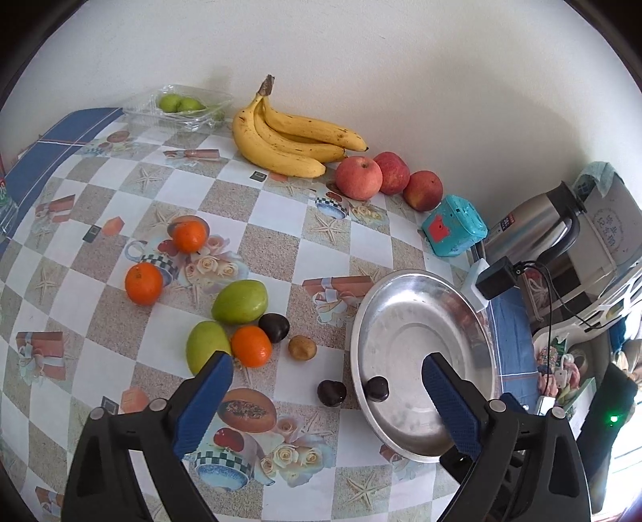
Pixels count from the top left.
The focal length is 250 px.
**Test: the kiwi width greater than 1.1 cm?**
Yes.

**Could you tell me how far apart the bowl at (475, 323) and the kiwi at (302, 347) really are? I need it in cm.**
Approximately 26.1 cm.

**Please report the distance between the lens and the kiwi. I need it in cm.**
It's 21.5 cm away.

